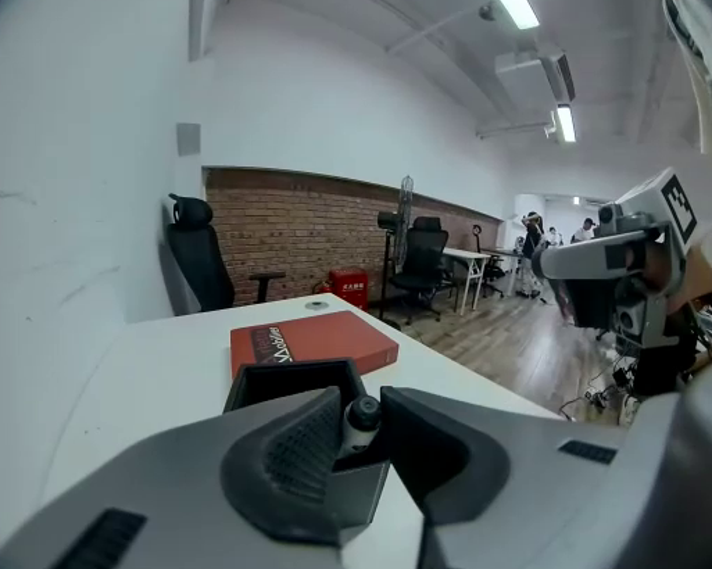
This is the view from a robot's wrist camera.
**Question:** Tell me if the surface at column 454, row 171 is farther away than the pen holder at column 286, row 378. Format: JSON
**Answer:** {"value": true}

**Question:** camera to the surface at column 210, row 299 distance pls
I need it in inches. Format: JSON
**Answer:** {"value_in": 36.5}

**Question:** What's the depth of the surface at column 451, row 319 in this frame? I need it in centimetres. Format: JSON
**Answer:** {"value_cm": 224.6}

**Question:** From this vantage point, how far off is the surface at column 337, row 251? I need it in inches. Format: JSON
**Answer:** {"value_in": 80.6}

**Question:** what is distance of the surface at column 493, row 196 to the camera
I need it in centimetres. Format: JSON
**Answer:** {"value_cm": 342.5}

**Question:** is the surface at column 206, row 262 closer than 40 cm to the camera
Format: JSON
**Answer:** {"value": false}

